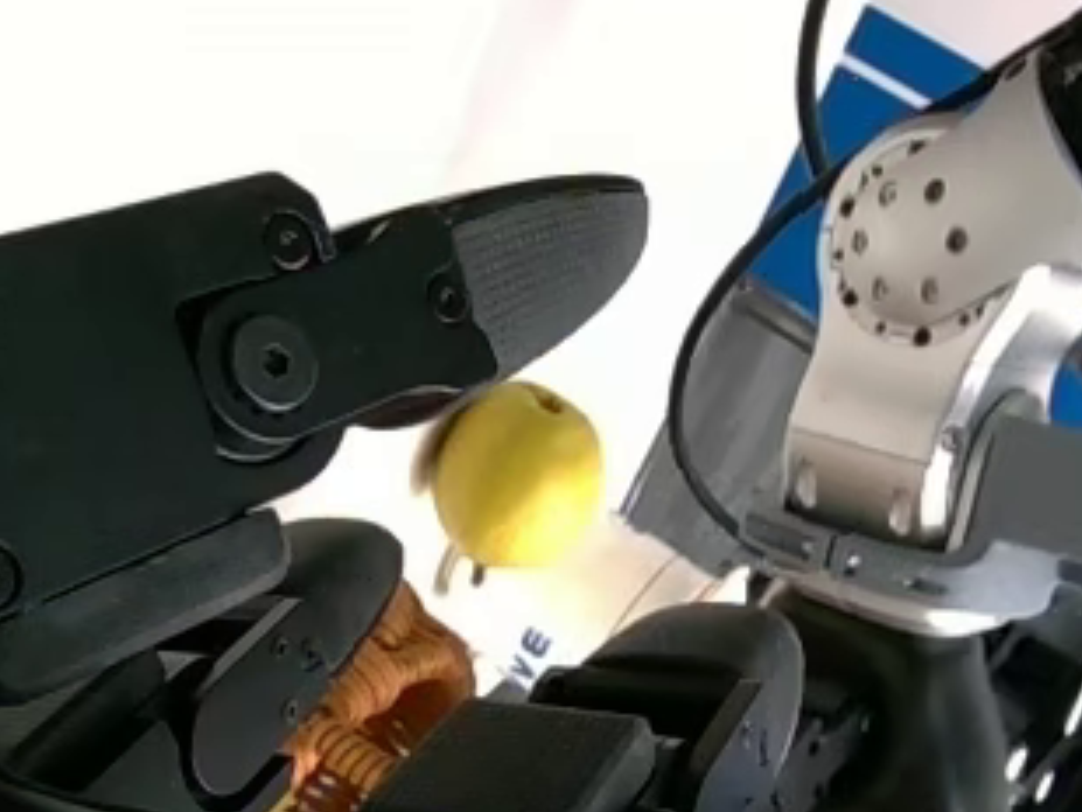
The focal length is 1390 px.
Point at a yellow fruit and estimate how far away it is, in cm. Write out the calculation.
Pixel: (516, 477)
Endpoints: (432, 474), (600, 474)
Size in the image = 600 - 432 = 168 px
Real size ~ 5.9 cm
Distance from the camera = focal length * real size / size in the image = 1390 * 5.9 / 168 = 48.8 cm
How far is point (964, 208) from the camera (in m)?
0.322
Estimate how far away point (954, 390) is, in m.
0.325
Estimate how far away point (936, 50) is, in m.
1.191
